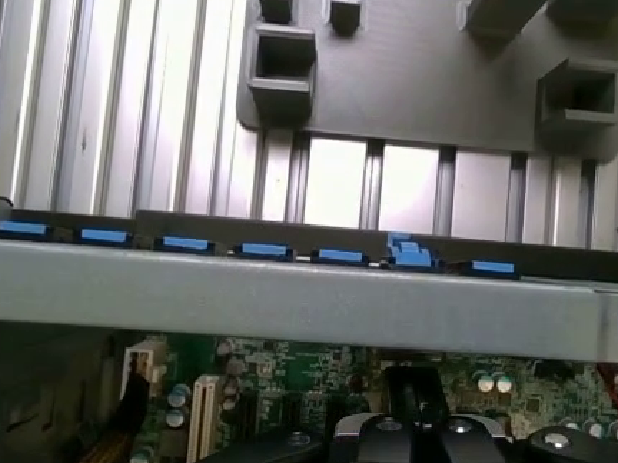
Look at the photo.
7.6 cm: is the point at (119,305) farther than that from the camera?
Yes.
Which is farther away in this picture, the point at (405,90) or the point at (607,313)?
The point at (405,90).
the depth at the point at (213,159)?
30.3 cm.
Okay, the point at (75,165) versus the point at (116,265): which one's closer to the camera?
The point at (116,265).
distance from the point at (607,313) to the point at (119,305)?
11.0 cm.
